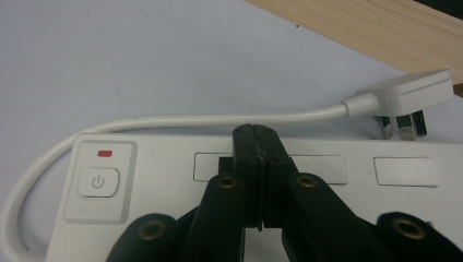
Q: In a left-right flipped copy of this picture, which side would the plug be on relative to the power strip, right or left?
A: left
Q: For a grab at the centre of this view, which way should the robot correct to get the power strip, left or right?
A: left
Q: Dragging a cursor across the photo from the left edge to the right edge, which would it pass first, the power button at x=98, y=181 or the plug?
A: the power button
